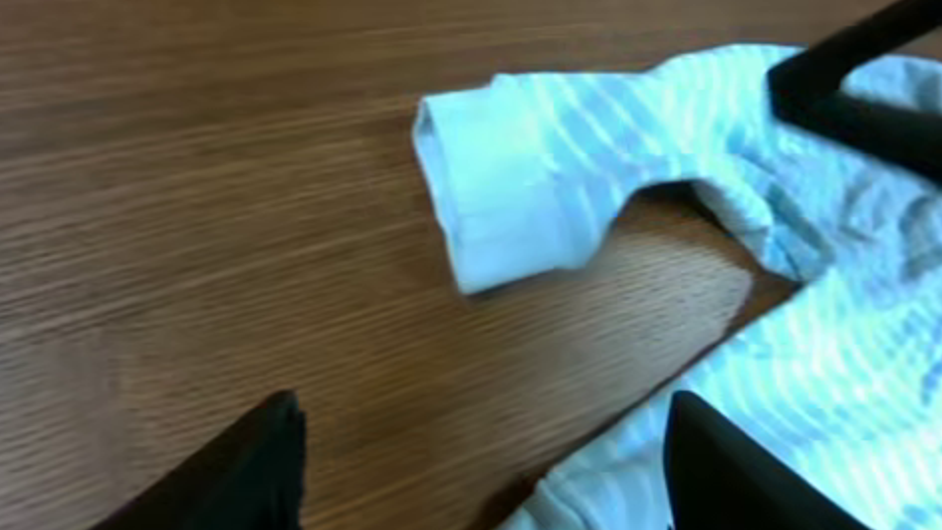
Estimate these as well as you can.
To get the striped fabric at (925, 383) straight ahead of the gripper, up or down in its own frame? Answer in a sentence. Move the gripper down.
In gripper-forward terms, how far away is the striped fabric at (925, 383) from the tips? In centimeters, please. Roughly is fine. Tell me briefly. About 12 cm.
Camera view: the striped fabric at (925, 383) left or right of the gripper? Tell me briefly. Right, judging by the image.
